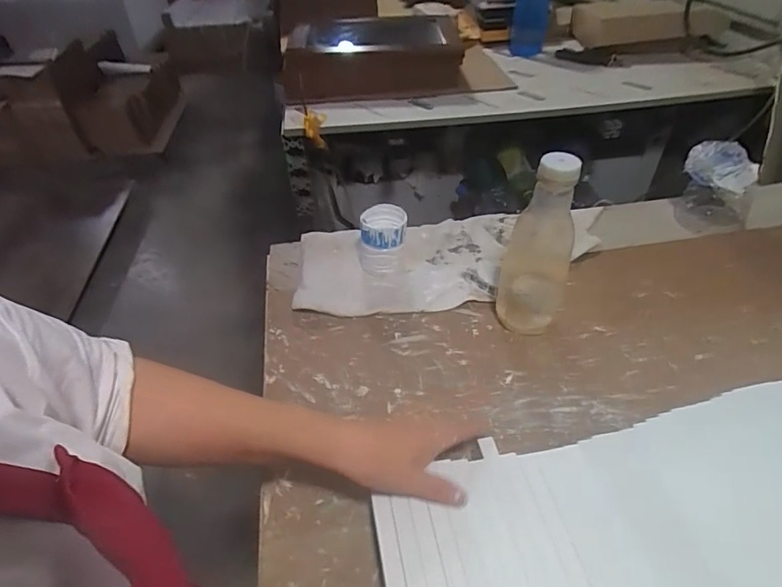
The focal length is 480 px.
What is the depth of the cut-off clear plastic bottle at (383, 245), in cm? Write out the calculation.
Opposite edges: (383, 203), (382, 277)
True size ≈ 10.7 cm
Size in the image = sqrt((383 - 382)^2 + (277 - 203)^2) = 74 px
Depth = focal length * true size / size in the image = 480 * 10.7 / 74 = 69.4 cm
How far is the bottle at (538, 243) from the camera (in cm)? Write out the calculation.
Opposite edges: (561, 152), (519, 333)
True size ≈ 21.7 cm
Size in the image = sqrt((561 - 519)^2 + (333 - 152)^2) = 186 px
Depth = focal length * true size / size in the image = 480 * 21.7 / 186 = 56.0 cm
